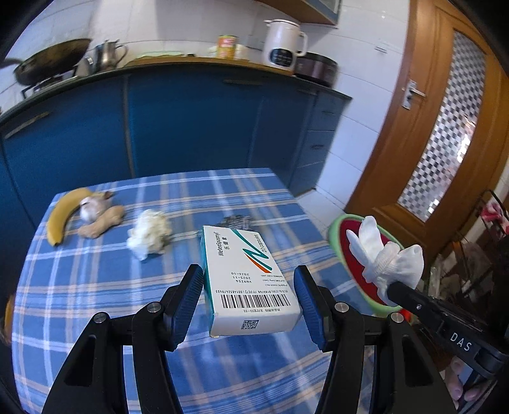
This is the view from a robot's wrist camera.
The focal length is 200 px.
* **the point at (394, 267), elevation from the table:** 0.12 metres
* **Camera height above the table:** 0.22 metres
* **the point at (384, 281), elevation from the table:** 0.11 metres
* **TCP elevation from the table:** 0.11 metres
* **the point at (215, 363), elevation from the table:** 0.00 metres
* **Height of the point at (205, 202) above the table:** 0.00 metres
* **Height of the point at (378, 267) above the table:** 0.12 metres
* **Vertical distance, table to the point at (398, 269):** 0.12 metres
